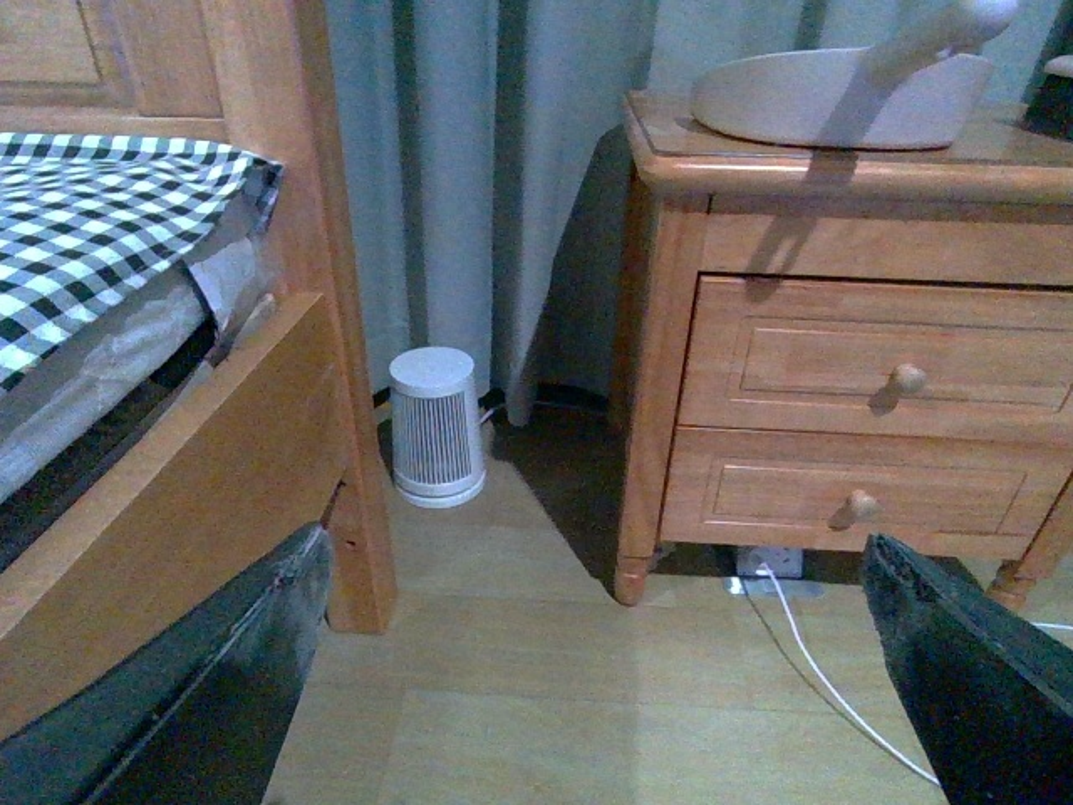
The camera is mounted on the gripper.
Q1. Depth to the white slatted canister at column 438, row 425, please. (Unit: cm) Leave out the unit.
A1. 85.4

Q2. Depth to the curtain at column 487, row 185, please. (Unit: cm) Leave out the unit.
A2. 82.3

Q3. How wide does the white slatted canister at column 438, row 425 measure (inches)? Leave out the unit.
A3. 4.5

